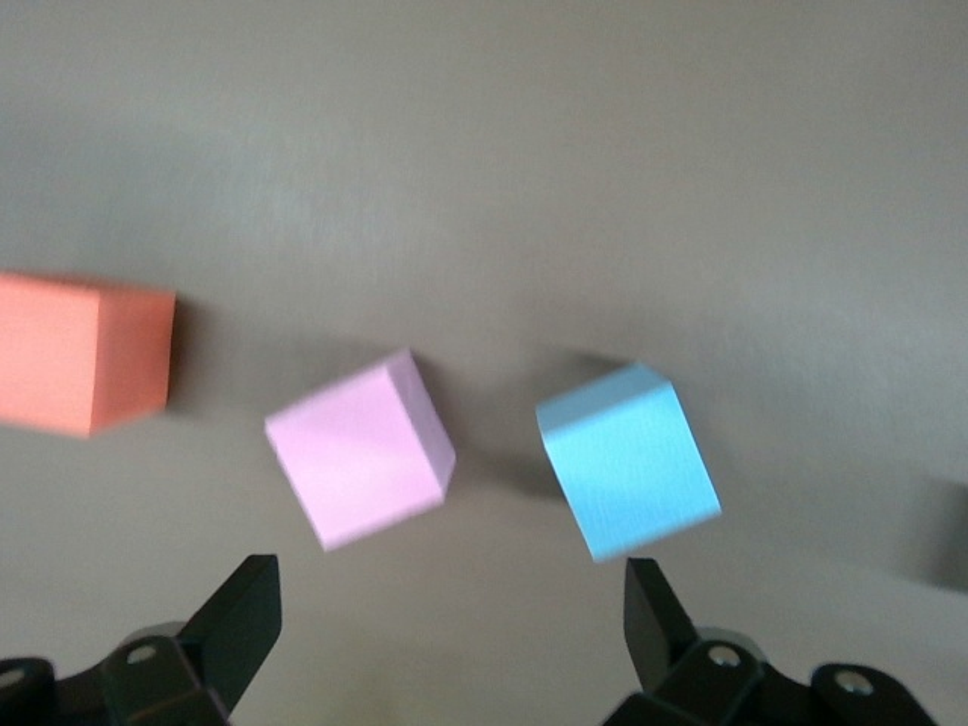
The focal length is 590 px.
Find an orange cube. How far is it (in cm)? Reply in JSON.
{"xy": [85, 353], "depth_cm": 25.2}
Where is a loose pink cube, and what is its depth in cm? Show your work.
Pixel: (362, 449)
Endpoints: (333, 384), (400, 519)
Apparent span = sqrt((400 - 333)^2 + (519 - 384)^2) = 151 px
Physical span ≈ 6.6 cm
Distance from the camera = focal length * physical span / apparent span = 590 * 6.6 / 151 = 25.8 cm
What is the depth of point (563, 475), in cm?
25.2
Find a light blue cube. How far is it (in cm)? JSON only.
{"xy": [629, 462], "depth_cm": 25.0}
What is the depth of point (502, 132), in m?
0.289
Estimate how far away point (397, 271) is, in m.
0.301
